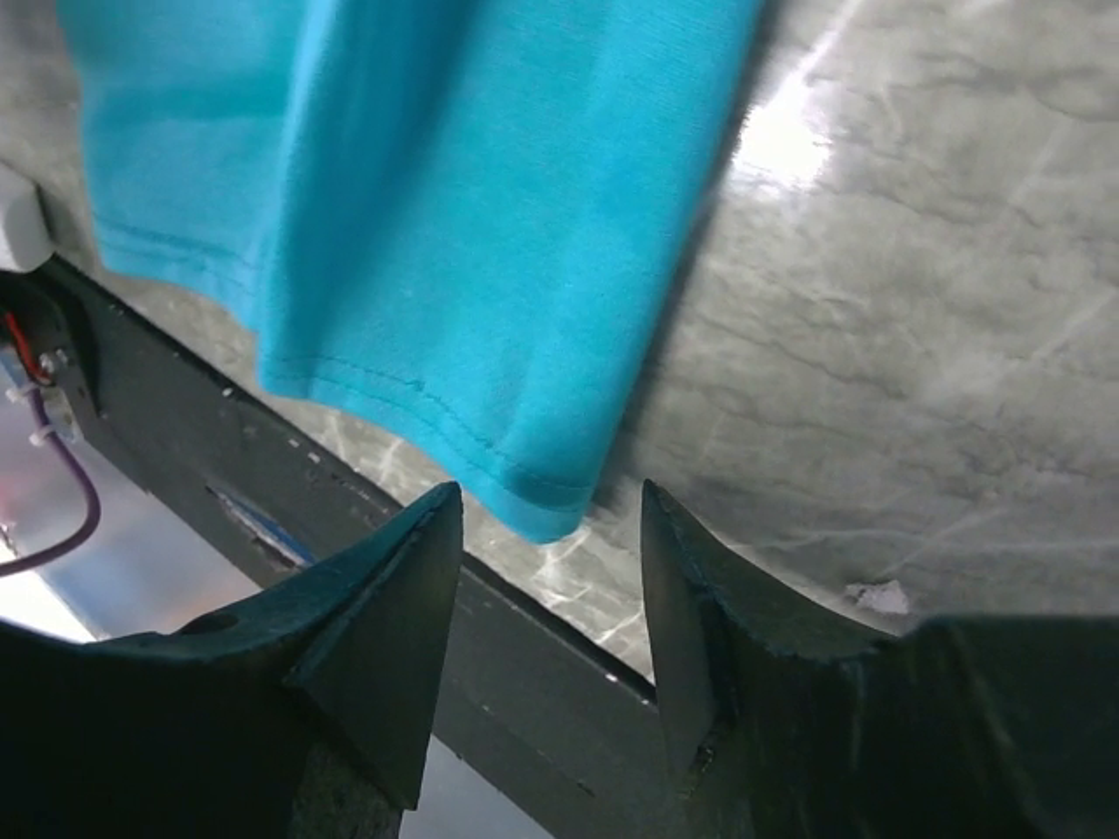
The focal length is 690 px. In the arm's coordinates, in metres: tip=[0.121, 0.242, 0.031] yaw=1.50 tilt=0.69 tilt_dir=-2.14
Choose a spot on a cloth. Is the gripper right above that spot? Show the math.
Cloth: pixel (437, 193)
Where the gripper would land: (571, 483)
Offset right in the image ≈ -0.038 m
Offset up in the image ≈ 0.057 m
Image right, in the arm's axes = (cos(yaw), sin(yaw)) = (cos(1.50), sin(1.50)) = (0.071, 0.997)
Image up, in the arm's axes = (-sin(yaw), cos(yaw)) = (-0.997, 0.071)
Move = offset right × image right + offset up × image up = -0.038 × (0.071, 0.997) + 0.057 × (-0.997, 0.071) = (-0.060, -0.034) m
Goal = tip + move = (0.121, 0.242) + (-0.060, -0.034) = (0.061, 0.208) m
Length of the move = √((-0.060)² + (-0.034)²) = 0.069 m
Lined up (within 0.02 m)? 0.069 ≥ 0.02, so no
